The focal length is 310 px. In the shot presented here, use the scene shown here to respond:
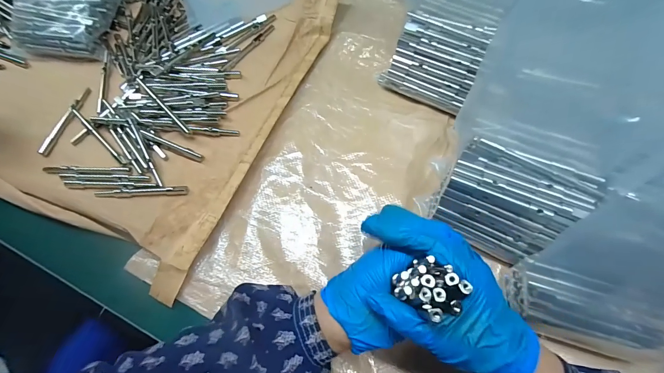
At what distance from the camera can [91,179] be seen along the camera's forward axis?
14.99 inches

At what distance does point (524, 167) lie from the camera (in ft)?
0.906

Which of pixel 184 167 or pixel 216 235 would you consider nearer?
pixel 216 235

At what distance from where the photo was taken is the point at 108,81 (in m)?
0.451

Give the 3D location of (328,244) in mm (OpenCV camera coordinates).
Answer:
(-4, 62, 331)

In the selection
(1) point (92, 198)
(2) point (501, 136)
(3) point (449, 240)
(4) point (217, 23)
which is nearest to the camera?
(3) point (449, 240)

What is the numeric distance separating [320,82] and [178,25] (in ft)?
0.828

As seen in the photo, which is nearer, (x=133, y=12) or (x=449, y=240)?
(x=449, y=240)

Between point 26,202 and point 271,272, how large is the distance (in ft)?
1.029

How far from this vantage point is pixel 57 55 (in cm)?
47.2

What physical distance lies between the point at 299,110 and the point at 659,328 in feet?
1.310

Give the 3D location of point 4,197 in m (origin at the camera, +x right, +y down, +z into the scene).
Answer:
(-0.399, 0.013, 0.377)

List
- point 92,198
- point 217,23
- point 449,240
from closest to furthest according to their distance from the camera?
1. point 449,240
2. point 92,198
3. point 217,23

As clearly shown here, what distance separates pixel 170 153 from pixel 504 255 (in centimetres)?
40.7

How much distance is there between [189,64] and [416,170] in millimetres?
357

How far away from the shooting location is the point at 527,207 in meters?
0.267

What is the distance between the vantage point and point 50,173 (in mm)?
388

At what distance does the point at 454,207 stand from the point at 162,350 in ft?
0.929

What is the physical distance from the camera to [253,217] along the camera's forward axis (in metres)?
0.343

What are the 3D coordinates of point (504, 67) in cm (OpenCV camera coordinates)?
(17.8, -12.2, 31.8)

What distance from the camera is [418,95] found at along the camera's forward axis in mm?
400

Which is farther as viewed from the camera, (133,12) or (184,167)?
(133,12)

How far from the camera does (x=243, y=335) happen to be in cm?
24.1
